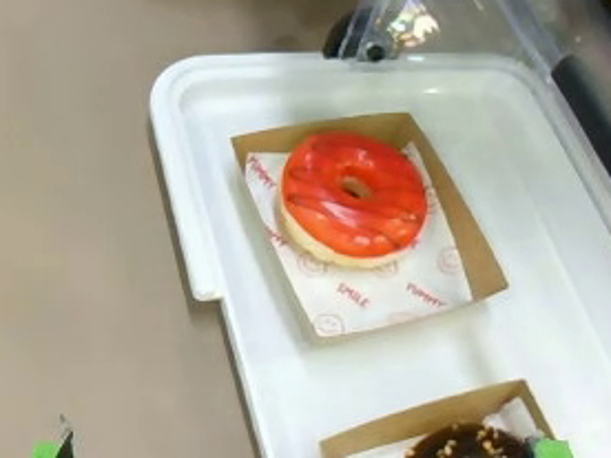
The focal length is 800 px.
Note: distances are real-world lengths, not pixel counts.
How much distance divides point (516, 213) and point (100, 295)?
0.281 metres

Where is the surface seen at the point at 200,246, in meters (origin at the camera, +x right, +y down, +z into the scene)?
(-0.058, 0.010, 0.440)

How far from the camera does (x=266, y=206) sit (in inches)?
18.54

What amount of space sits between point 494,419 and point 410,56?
301 mm

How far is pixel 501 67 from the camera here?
599 millimetres

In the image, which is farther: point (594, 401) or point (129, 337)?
point (594, 401)

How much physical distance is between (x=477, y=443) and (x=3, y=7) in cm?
44.3

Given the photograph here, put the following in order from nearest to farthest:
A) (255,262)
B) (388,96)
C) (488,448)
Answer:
(488,448) < (255,262) < (388,96)

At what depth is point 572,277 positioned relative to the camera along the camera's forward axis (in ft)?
1.694

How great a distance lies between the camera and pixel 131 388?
1.350 ft

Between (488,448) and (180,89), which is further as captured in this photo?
(180,89)

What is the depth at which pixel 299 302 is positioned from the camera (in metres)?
0.441

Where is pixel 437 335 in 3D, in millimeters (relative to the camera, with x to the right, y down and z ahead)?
(78, 63, 467)

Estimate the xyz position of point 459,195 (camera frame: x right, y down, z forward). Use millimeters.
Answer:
(97, -21, 497)

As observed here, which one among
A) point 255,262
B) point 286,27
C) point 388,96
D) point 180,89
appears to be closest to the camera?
point 255,262

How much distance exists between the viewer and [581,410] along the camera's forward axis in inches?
18.07

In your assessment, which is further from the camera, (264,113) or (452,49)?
(452,49)

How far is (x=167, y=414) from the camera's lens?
0.408m

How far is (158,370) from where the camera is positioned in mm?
421

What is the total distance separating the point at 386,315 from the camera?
46.4 cm

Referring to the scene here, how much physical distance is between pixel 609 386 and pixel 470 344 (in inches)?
3.89

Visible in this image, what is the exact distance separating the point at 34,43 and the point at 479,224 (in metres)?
0.333

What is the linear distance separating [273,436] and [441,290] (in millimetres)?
147
